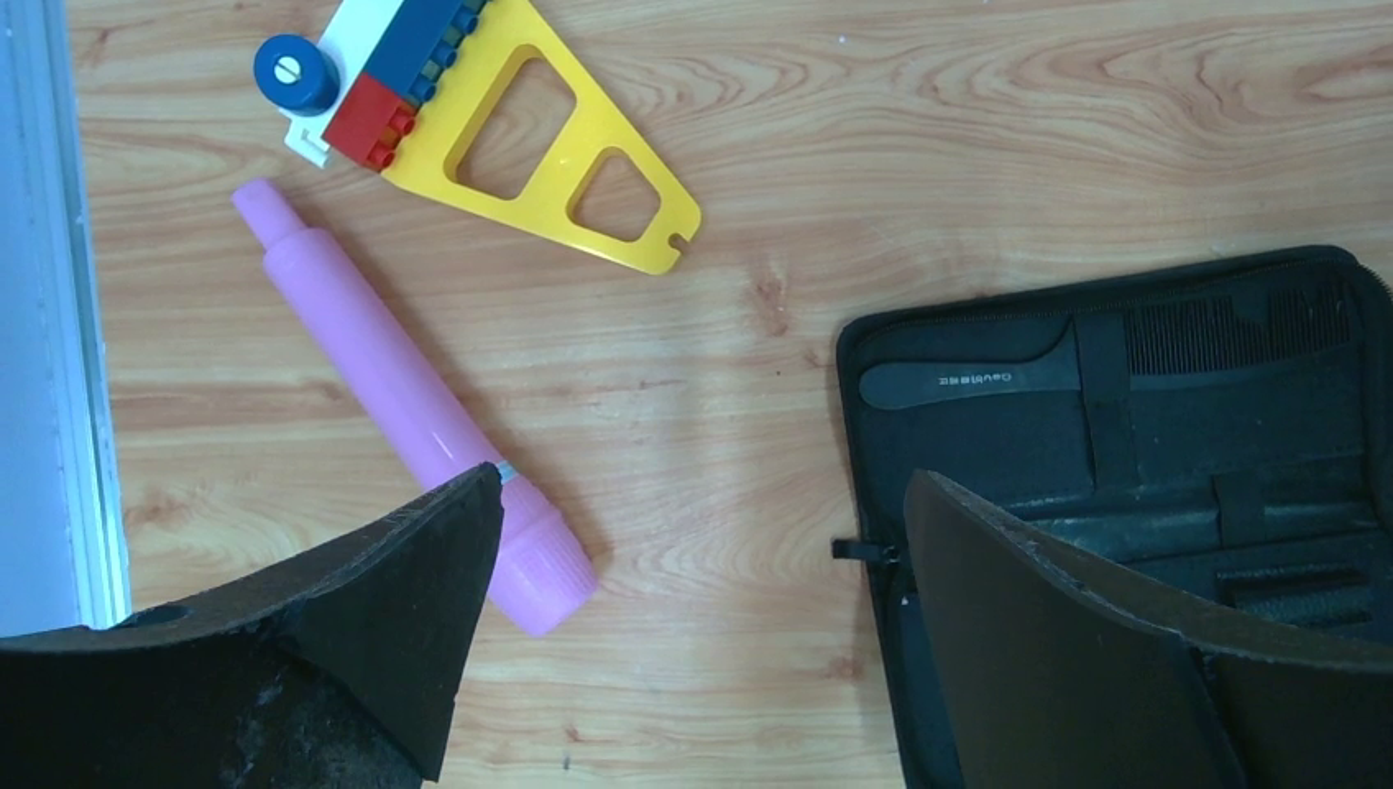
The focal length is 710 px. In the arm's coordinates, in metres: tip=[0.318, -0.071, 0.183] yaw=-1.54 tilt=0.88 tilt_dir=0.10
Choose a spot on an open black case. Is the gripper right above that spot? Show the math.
Open black case: pixel (1134, 576)
Going straight down, the gripper lands at: (737, 436)
Gap right in the image ≈ 0.062 m
Gap up in the image ≈ -0.005 m
Image right, in the arm's axes = (cos(yaw), sin(yaw)) = (cos(-1.54), sin(-1.54)) = (0.031, -1.000)
Image up, in the arm's axes = (-sin(yaw), cos(yaw)) = (1.000, 0.031)
Move = gap right · image right + gap up · image up = 0.062 · (0.031, -1.000) + (-0.005) · (1.000, 0.031) = (-0.003, -0.062) m
Goal = tip + move = (0.318, -0.071) + (-0.003, -0.062) = (0.315, -0.133) m
Distance to move = √((-0.003)² + (-0.062)²) = 0.062 m
Lined up (within 0.02 m)? 0.062 ≥ 0.02, so no
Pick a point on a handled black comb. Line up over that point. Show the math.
Handled black comb: pixel (986, 383)
Going straight down, the gripper lands at: (737, 436)
Gap right in the image ≈ 0.107 m
Gap up in the image ≈ 0.025 m
Image right, in the arm's axes = (cos(yaw), sin(yaw)) = (cos(-1.54), sin(-1.54)) = (0.031, -1.000)
Image up, in the arm's axes = (-sin(yaw), cos(yaw)) = (1.000, 0.031)
Move = gap right · image right + gap up · image up = 0.107 · (0.031, -1.000) + 0.025 · (1.000, 0.031) = (0.028, -0.106) m
Goal = tip + move = (0.318, -0.071) + (0.028, -0.106) = (0.346, -0.177) m
Distance to move = √(0.028² + (-0.106)²) = 0.110 m
Lined up already (within 0.02 m)? 0.110 ≥ 0.02, so no
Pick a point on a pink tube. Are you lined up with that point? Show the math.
Pink tube: pixel (403, 395)
Going straight down, the gripper lands at: (737, 436)
Gap right in the image ≈ -0.139 m
Gap up in the image ≈ 0.017 m
Image right, in the arm's axes = (cos(yaw), sin(yaw)) = (cos(-1.54), sin(-1.54)) = (0.031, -1.000)
Image up, in the arm's axes = (-sin(yaw), cos(yaw)) = (1.000, 0.031)
Move = gap right · image right + gap up · image up = -0.139 · (0.031, -1.000) + 0.017 · (1.000, 0.031) = (0.013, 0.140) m
Goal = tip + move = (0.318, -0.071) + (0.013, 0.140) = (0.331, 0.069) m
Distance to move = √(0.013² + 0.140²) = 0.141 m
Lined up (within 0.02 m)? 0.141 ≥ 0.02, so no
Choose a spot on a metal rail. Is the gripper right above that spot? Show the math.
Metal rail: pixel (41, 329)
Going straight down, the gripper lands at: (737, 436)
Gap right in the image ≈ -0.373 m
Gap up in the image ≈ 0.049 m
Image right, in the arm's axes = (cos(yaw), sin(yaw)) = (cos(-1.54), sin(-1.54)) = (0.031, -1.000)
Image up, in the arm's axes = (-sin(yaw), cos(yaw)) = (1.000, 0.031)
Move = gap right · image right + gap up · image up = -0.373 · (0.031, -1.000) + 0.049 · (1.000, 0.031) = (0.037, 0.375) m
Goal = tip + move = (0.318, -0.071) + (0.037, 0.375) = (0.355, 0.304) m
Distance to move = √(0.037² + 0.375²) = 0.377 m
Lined up (within 0.02 m)? 0.377 ≥ 0.02, so no
